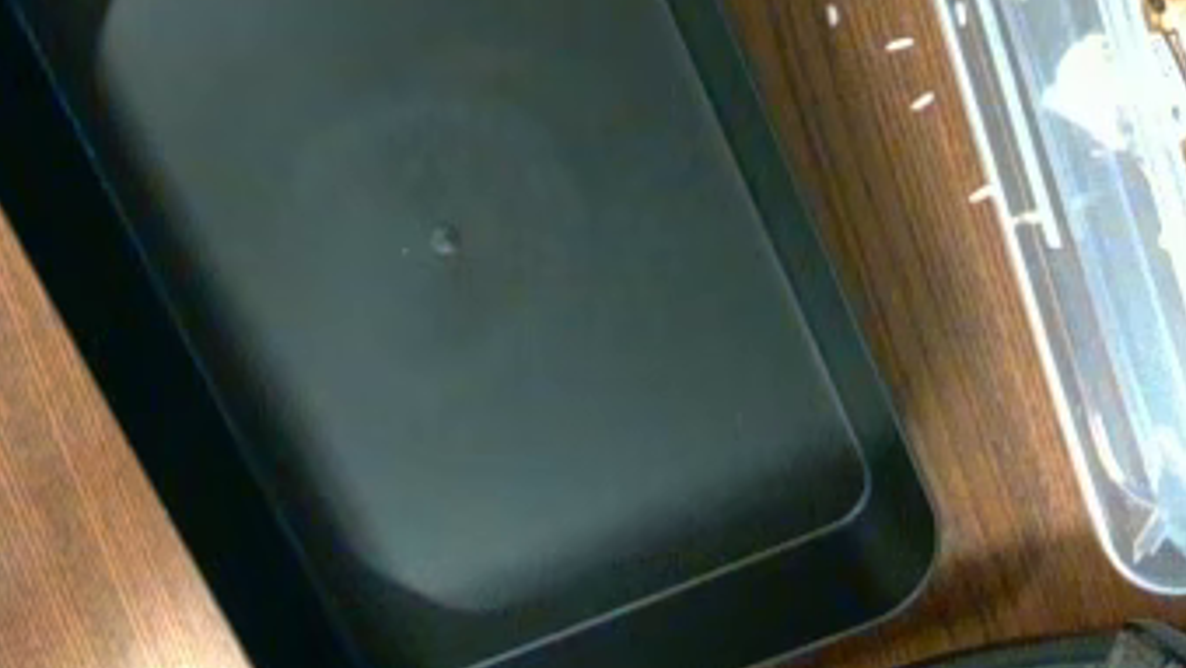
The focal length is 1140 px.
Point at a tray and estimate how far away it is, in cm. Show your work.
Location: (313, 8)
Edges: (91, 367), (749, 81)
Size in pixels = sqrt((749 - 91)**2 + (367 - 81)**2) = 717 px
Actual size ~ 19.3 cm
Distance = focal length * actual size / size in pixels = 1140 * 19.3 / 717 = 30.7 cm
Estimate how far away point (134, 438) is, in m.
0.30
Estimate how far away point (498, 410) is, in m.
0.33
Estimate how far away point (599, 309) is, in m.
0.33
